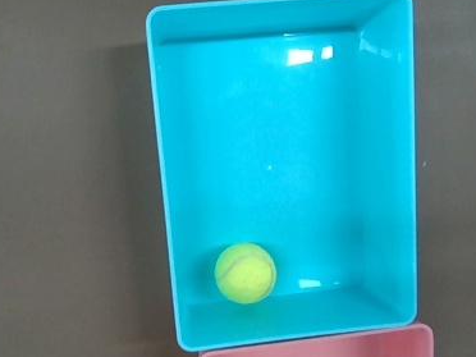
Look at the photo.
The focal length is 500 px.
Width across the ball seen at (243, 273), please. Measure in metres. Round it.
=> 0.07 m
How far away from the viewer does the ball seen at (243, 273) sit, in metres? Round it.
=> 0.51 m
